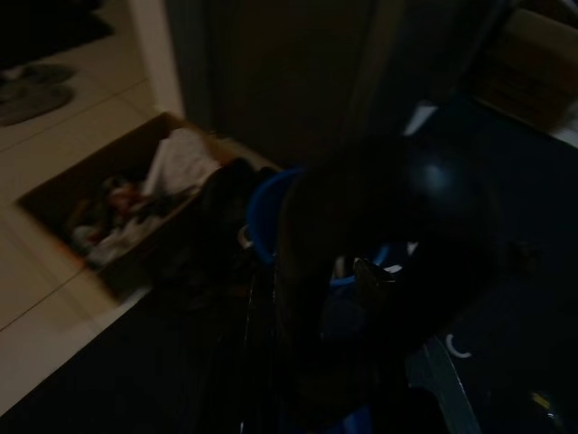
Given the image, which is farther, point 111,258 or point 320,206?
point 111,258

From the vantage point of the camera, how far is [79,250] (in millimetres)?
845

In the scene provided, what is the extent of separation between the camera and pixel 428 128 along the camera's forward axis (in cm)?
126.8

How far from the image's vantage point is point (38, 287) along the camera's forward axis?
833mm

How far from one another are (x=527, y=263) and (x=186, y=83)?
1.028 m

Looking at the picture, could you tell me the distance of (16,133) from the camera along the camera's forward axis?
108.9 centimetres

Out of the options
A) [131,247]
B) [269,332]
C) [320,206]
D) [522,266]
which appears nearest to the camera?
[320,206]

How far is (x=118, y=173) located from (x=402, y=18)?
0.751 meters

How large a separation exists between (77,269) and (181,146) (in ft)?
1.275

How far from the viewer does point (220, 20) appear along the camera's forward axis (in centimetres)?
88.3

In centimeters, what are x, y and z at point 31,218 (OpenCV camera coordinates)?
(-54.1, 0.5, 75.7)

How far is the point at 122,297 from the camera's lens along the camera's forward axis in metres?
0.815

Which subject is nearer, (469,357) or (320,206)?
(320,206)

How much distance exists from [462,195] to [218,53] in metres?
1.035

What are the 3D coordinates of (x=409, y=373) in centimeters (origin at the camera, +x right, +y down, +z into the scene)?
(2.1, 2.9, 6.7)

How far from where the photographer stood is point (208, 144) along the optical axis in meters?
0.952

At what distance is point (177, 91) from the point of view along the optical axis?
0.995 m

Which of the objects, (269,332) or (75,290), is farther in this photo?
(75,290)

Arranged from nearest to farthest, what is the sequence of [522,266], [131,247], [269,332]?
[269,332] → [131,247] → [522,266]

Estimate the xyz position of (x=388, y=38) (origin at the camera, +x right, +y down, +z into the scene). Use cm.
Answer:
(17.4, -32.2, 66.5)

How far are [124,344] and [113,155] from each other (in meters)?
0.457

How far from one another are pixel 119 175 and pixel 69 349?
0.416 metres

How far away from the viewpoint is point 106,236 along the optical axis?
2.744ft
